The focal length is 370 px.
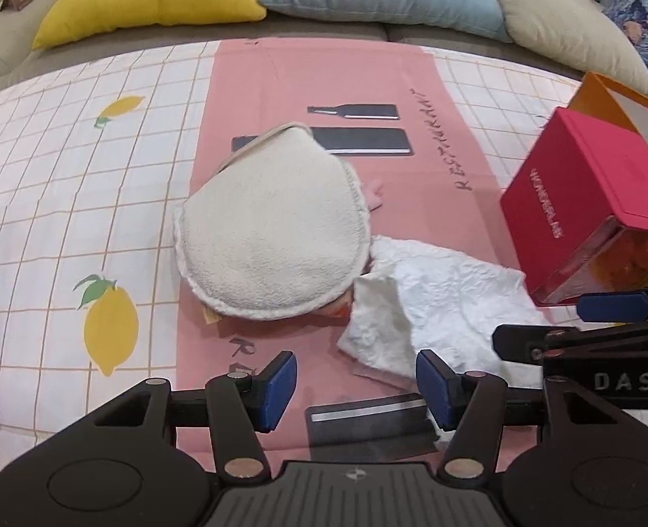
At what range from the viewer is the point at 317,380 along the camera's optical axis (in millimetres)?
235

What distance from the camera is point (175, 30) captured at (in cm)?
47.8

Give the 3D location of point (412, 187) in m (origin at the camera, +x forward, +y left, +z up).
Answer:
(0.329, -0.080, 0.070)

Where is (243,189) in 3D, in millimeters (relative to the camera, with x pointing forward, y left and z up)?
(242, 54, 49)

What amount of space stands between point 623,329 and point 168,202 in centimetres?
32.4

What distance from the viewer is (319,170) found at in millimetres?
253

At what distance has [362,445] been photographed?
0.213m

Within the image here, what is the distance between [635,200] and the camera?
0.188 meters

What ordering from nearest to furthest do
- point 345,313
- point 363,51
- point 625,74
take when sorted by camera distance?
point 345,313 < point 363,51 < point 625,74

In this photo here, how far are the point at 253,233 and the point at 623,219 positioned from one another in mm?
233

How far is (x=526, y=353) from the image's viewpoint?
15.3cm

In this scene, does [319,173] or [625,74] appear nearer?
[319,173]

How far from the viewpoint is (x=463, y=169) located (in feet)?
1.141

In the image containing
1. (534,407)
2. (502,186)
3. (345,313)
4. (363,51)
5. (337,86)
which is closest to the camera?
(534,407)

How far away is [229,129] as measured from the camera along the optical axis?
1.155ft

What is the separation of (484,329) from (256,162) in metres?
0.194

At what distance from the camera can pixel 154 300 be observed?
0.836 ft

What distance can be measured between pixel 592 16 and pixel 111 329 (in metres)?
0.970

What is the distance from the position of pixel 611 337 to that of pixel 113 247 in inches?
12.99

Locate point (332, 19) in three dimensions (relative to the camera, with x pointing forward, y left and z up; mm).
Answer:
(505, -6, 387)

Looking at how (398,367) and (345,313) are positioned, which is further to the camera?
(345,313)

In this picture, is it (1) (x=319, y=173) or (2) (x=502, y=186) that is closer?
(1) (x=319, y=173)

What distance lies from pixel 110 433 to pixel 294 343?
0.606ft
